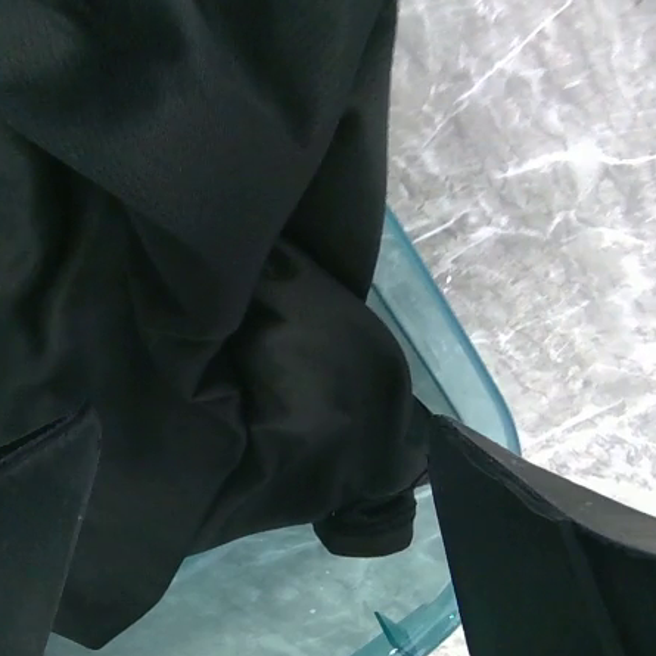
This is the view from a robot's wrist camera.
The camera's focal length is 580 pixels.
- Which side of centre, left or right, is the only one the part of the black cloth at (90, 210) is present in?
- Left
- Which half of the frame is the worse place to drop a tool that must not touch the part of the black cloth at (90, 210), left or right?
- Left
